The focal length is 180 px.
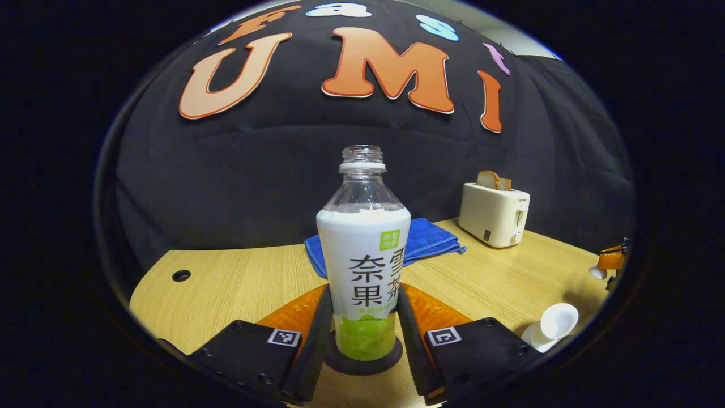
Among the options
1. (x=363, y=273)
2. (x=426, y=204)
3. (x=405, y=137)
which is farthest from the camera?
(x=426, y=204)

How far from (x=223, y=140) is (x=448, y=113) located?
56.7cm

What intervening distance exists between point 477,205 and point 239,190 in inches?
22.66

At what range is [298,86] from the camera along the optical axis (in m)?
0.29

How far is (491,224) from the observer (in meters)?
0.35

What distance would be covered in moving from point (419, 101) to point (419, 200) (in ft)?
0.99

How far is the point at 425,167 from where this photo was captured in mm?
453

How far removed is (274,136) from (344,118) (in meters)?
0.15

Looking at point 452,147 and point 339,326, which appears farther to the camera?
point 452,147

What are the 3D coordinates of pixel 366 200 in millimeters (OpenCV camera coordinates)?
(2, -4, 97)

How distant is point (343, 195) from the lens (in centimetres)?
10.0

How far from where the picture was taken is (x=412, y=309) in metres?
0.10

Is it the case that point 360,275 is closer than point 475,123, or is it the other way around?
point 360,275

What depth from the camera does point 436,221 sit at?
1.786 ft

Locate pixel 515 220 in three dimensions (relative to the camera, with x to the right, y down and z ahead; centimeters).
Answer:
(34.6, 3.5, 30.1)

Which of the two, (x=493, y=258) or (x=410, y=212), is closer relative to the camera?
(x=493, y=258)

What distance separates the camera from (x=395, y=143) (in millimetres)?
402

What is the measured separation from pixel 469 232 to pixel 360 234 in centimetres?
46.6

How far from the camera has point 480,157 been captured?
511mm

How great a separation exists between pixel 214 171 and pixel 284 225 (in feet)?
0.72

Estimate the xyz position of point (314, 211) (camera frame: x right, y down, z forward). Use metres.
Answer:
(-0.110, 0.012, 0.404)

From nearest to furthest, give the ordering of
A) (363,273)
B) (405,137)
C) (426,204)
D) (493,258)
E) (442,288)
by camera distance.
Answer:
1. (363,273)
2. (442,288)
3. (493,258)
4. (405,137)
5. (426,204)

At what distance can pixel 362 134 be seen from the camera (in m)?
0.37
